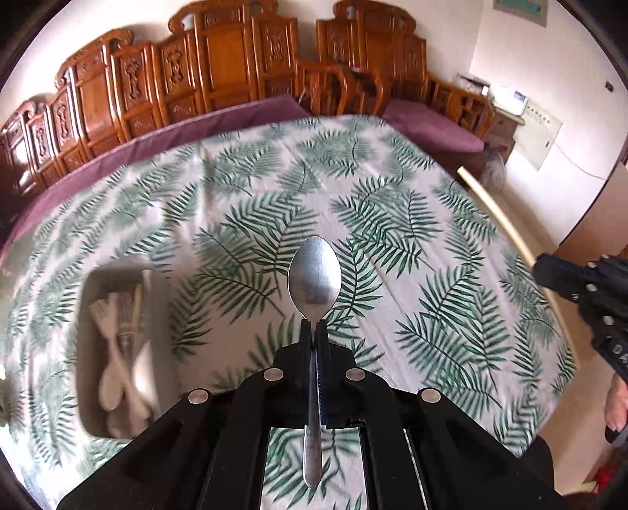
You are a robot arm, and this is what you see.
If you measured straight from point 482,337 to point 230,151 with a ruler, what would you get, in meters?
I get 0.561 meters.
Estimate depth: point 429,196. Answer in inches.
Close to 15.5 inches.
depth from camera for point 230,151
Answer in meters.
Point 230,151 sits about 0.455 meters away.
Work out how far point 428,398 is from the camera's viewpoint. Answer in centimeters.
I'd estimate 6.4 centimeters.
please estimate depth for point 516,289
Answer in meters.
Approximately 0.287 meters.
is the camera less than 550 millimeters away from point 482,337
yes
